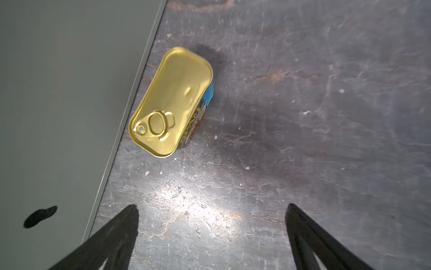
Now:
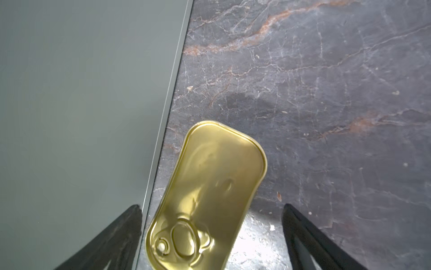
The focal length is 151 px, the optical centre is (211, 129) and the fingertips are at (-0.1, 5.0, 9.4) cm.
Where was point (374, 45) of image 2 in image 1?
[291, 29]
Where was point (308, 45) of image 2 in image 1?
[255, 20]
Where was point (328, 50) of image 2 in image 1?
[266, 26]
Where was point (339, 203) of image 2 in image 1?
[256, 122]
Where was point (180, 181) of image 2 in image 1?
[157, 87]
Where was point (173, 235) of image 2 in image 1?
[149, 121]
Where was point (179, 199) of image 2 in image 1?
[156, 98]
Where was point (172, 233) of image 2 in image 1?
[149, 120]
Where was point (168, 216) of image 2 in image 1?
[147, 110]
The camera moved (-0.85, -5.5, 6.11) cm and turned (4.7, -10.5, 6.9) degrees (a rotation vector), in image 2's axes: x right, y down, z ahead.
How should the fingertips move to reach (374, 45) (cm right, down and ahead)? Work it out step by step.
Match in image 1: (291, 29)
Lens distortion: small
Corrected for the turn = (291, 29) rotated by (-4.7, 10.5, -6.9) degrees = (311, 25)
Shift in x = 311 - 374 = -63 px
Pixels from centre = 311 - 211 = 100 px
Depth = (focal length × move right - pixels from centre × move ahead) / shift = (151 × (-0.85) - 100 × 6.11) / (-63) = (-128.35 - 611) / (-63) = -739.35 / (-63) = 11.7 cm
Right of the camera ≈ 12.7 cm
Down from the camera ≈ -6.0 cm
Offset = (right, down, depth) - fingertips = (12.7, -6.0, 11.7) - (-0.1, 5.0, 9.4) = (12.8, -11.0, 2.3) cm
Would closing now pinch that exact spot? no
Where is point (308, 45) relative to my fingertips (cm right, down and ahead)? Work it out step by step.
Match in image 1: (255, 20)
Lens distortion: small
Corrected for the turn = (255, 20) rotated by (-4.7, 10.5, -6.9) degrees = (270, 26)
Shift in x = 270 - 308 = -38 px
Pixels from centre = 270 - 211 = 59 px
Depth = (focal length × move right - pixels from centre × move ahead) / shift = (151 × (-0.85) - 59 × 6.11) / (-38) = (-128.35 - 360.49) / (-38) = -488.84 / (-38) = 12.9 cm
Right of the camera ≈ 8.4 cm
Down from the camera ≈ -6.7 cm
Offset = (right, down, depth) - fingertips = (8.4, -6.7, 12.9) - (-0.1, 5.0, 9.4) = (8.5, -11.7, 3.5) cm
Would closing now pinch that exact spot? no
